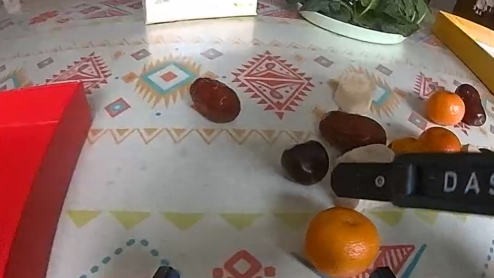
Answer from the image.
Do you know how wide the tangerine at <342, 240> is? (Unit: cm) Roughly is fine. 4 centimetres, roughly.
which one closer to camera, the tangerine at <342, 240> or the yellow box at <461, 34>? Closer: the tangerine
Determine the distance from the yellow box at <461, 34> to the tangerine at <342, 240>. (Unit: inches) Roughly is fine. Roughly 18 inches.
